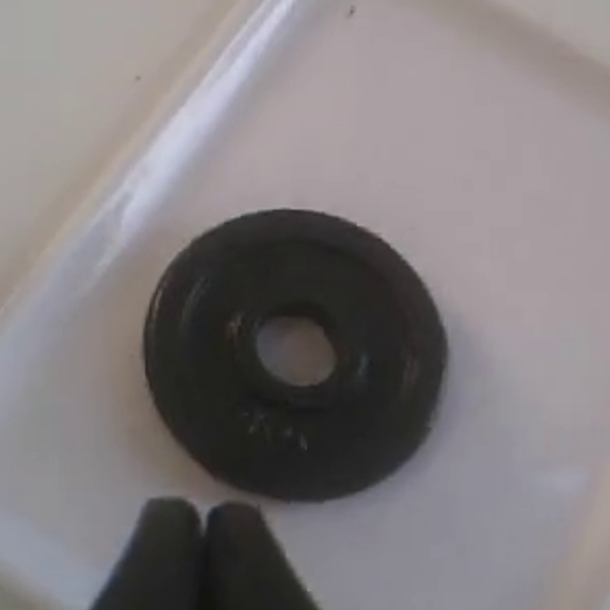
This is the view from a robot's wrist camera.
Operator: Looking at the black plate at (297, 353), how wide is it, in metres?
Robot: ~0.091 m
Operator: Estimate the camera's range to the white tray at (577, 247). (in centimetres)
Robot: ~34.2 cm
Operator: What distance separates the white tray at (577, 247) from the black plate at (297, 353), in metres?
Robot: ~0.104 m
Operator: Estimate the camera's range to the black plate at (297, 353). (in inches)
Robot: ~12.5 in
